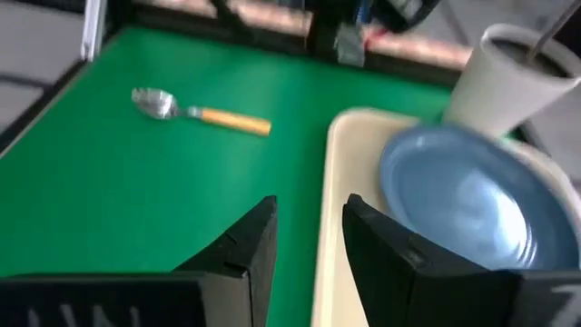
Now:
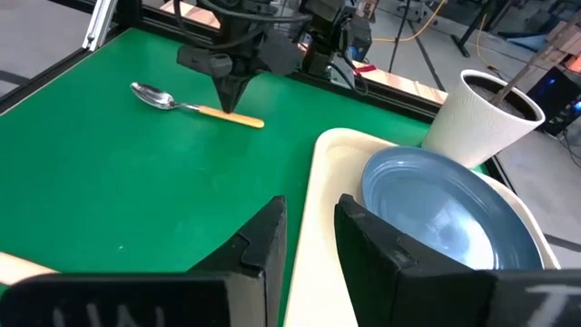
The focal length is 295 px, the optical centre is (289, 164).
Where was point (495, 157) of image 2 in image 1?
[526, 121]
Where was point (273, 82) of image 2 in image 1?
[278, 65]
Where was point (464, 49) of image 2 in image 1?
out of view
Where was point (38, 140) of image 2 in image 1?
[51, 165]
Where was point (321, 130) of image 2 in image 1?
[335, 111]
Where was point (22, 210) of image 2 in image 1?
[47, 239]
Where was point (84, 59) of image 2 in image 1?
[84, 70]
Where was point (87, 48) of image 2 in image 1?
[85, 59]
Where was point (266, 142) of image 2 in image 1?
[276, 135]
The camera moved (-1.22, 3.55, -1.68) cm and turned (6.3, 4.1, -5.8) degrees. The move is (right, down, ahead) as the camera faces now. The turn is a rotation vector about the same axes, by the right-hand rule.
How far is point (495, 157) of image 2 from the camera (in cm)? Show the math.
Same point in image 1: (526, 121)
Lens distortion: small
Corrected for the turn = (526, 121) rotated by (-6.3, -4.1, 5.8) degrees = (493, 177)
Parallax in y = 177 − 157 = 20 px
Pixels from centre = 177 − 164 = 13 px
Depth = (focal length × move down − pixels from centre × move ahead) / parallax = (295 × 3.55 − 13 × (-1.68)) / 20 = (1047.25 − (-21.84)) / 20 = 1069.09 / 20 = 53.5 cm
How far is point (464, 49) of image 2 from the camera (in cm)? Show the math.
Same point in image 1: out of view, so can't triangulate
Depth ≈ 416.4 cm
